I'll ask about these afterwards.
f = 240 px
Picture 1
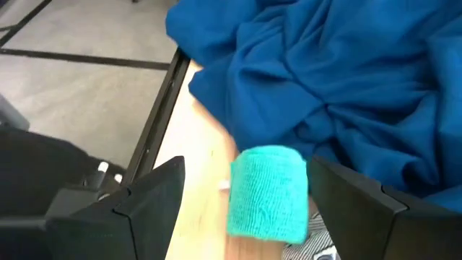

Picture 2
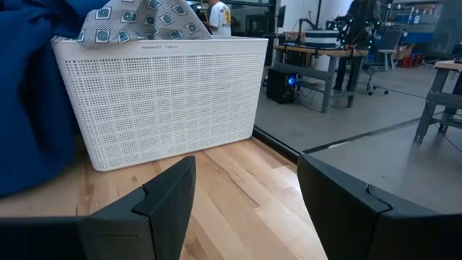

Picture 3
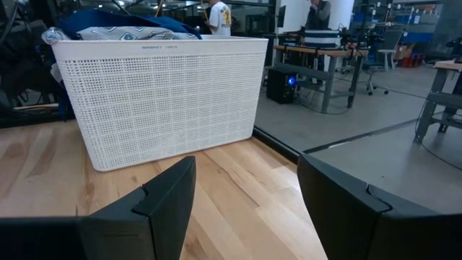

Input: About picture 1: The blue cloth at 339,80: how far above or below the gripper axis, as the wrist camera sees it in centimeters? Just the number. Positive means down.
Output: -2.6
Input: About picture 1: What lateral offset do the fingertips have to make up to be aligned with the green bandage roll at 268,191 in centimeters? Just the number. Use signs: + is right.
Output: 1.1
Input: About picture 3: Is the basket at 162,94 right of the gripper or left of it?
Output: left
